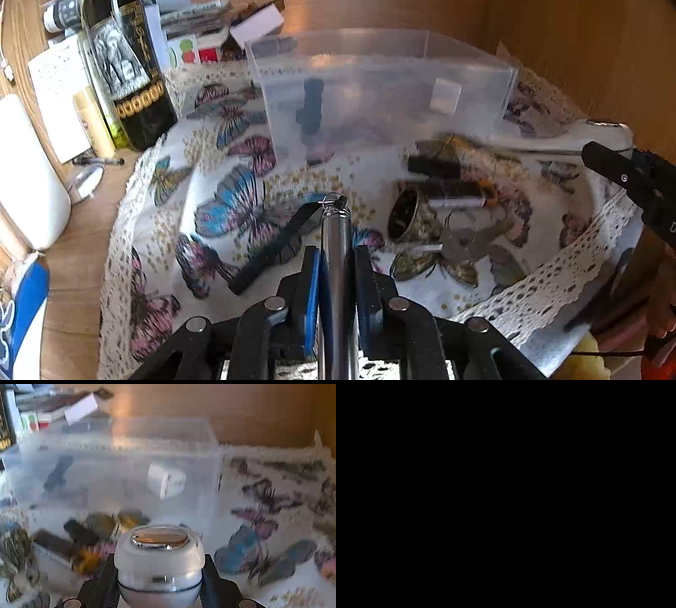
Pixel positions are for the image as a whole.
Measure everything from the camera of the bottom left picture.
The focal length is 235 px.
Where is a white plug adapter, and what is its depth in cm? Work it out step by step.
Position in the image: (165, 480)
Endpoints: (147, 477), (184, 487)
Apparent span = √((184 - 147)² + (487 - 477)²) = 38 px
Real span ≈ 3.8 cm
Depth = focal length × real span / apparent span = 235 × 3.8 / 38 = 23.5 cm
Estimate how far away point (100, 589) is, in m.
0.086
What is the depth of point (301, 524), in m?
0.224
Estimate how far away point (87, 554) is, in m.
0.188
